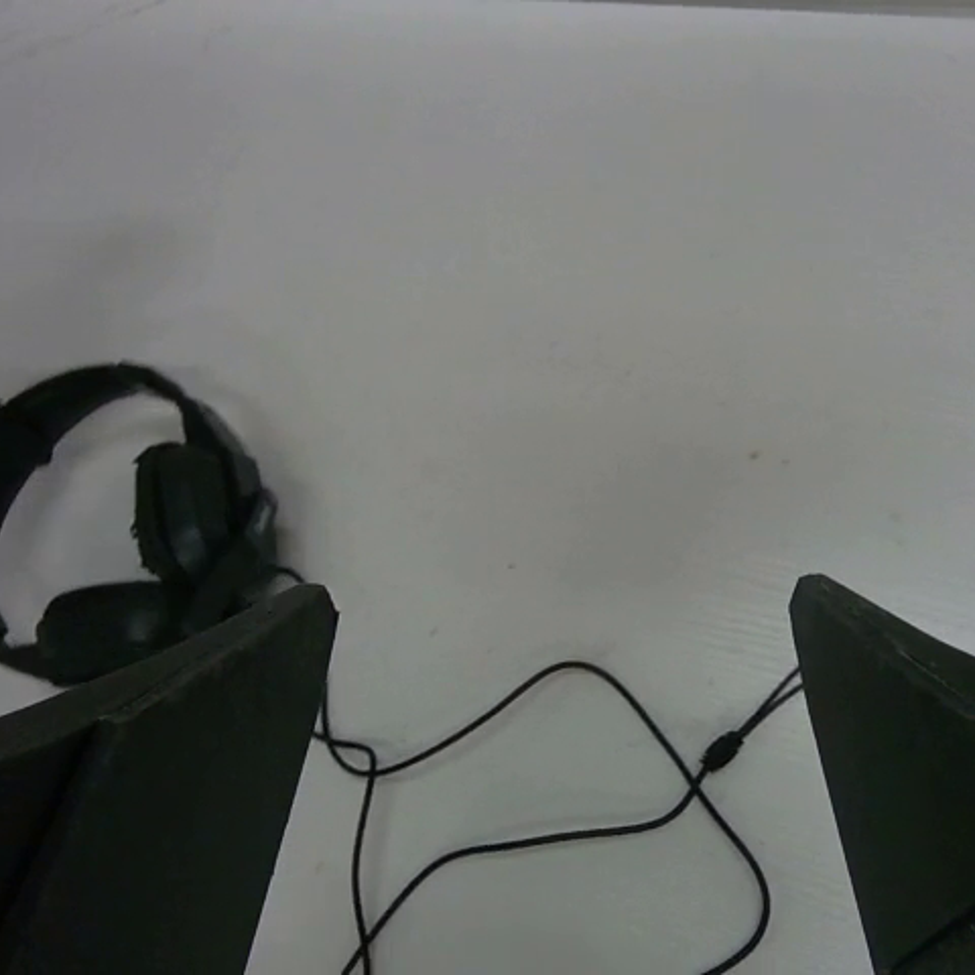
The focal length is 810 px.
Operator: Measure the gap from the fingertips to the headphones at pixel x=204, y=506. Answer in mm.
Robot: 313 mm
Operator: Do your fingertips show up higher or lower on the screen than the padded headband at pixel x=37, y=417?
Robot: lower
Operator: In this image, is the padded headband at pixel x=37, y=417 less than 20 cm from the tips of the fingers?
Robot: nope
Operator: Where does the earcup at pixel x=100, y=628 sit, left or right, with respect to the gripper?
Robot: left
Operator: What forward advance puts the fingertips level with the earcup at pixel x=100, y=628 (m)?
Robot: 0.113 m
